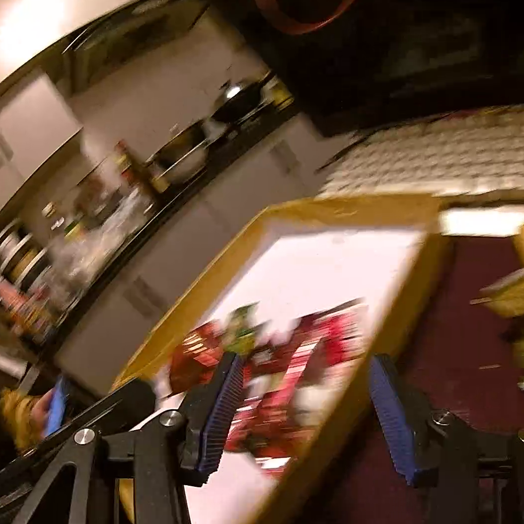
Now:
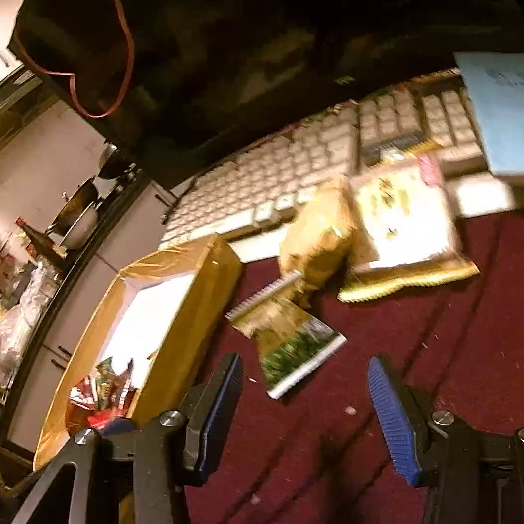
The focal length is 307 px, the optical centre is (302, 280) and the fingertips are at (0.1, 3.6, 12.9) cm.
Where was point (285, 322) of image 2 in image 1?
out of view
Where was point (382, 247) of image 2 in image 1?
out of view
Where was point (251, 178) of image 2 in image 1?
[455, 147]
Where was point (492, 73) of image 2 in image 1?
out of view
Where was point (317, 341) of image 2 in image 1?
out of view
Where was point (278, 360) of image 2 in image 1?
out of view
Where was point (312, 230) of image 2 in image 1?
out of view
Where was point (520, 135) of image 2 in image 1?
out of view
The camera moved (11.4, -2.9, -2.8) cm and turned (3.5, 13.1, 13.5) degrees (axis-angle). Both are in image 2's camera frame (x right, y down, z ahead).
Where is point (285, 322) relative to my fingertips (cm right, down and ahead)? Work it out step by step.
In image 1: out of view, so can't triangulate
Estimated depth ≈ 16.4 cm
Right of the camera = (x - centre x) × depth / focal length = (285 - 302) × 16.4 / 307 = -0.9 cm
Down from the camera = (y - centre y) × depth / focal length = (322 - 280) × 16.4 / 307 = 2.2 cm
From the fingertips = (right, down, depth) - fingertips = (-0.9, 2.2, 16.4) - (0.1, 3.6, 12.9) = (-1.0, -1.4, 3.5) cm
Would closing now pinch that exact spot? no
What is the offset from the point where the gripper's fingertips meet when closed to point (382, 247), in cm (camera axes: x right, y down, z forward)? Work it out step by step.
In image 1: out of view, so can't triangulate
Estimated depth ≈ 17.3 cm
Right of the camera = (x - centre x) × depth / focal length = (382 - 302) × 17.3 / 307 = 4.5 cm
Down from the camera = (y - centre y) × depth / focal length = (247 - 280) × 17.3 / 307 = -1.9 cm
From the fingertips = (right, down, depth) - fingertips = (4.5, -1.9, 17.3) - (0.1, 3.6, 12.9) = (4.4, -5.5, 4.4) cm
Would closing now pinch that exact spot? no
